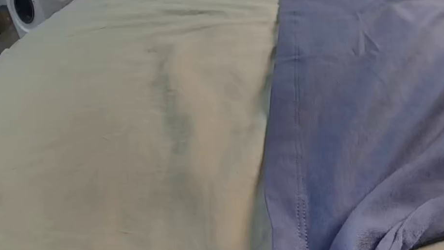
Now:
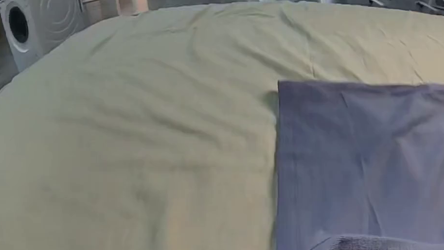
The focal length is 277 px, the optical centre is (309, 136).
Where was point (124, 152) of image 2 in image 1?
[138, 34]
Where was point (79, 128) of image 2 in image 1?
[95, 34]
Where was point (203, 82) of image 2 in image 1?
out of view
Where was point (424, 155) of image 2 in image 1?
[417, 15]
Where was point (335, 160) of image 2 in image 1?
[333, 13]
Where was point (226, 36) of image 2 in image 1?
out of view
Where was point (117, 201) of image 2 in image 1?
[129, 59]
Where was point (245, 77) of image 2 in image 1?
out of view
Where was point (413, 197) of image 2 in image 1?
[407, 33]
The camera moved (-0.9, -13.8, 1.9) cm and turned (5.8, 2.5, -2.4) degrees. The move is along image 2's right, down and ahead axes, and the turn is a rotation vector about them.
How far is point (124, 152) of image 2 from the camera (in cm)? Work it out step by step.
Match in image 1: (138, 34)
Lens distortion: too large to triangulate
Depth ~ 29.9 cm
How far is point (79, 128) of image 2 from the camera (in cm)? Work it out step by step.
Match in image 1: (95, 34)
Lens distortion: too large to triangulate
Depth ~ 33.0 cm
